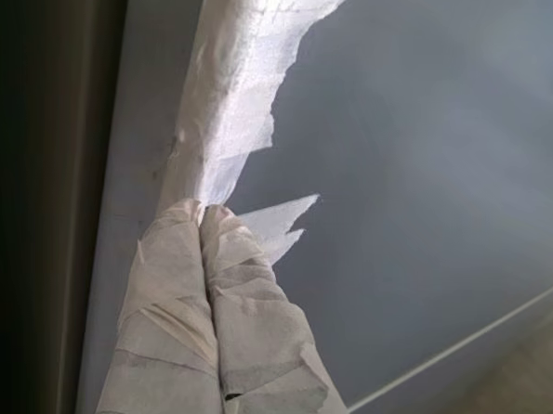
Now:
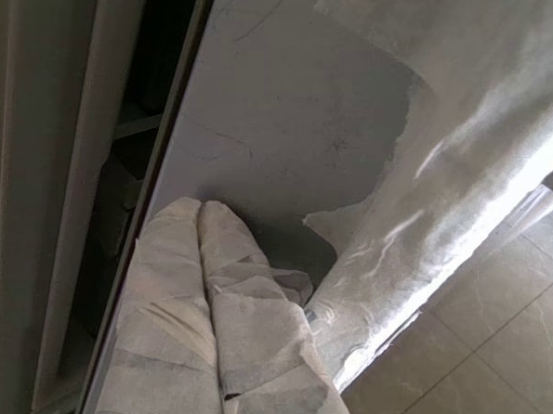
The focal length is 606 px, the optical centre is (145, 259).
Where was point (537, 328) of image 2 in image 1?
out of view
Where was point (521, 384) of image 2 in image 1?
out of view
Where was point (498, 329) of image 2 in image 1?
out of view
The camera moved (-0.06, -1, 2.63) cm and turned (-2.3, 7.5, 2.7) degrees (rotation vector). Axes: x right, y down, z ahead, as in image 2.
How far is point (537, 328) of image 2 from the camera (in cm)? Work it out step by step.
In image 1: out of view, so can't triangulate
Estimated depth ~ 165.4 cm
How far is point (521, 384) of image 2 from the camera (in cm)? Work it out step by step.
In image 1: out of view, so can't triangulate
Estimated depth ~ 152.0 cm
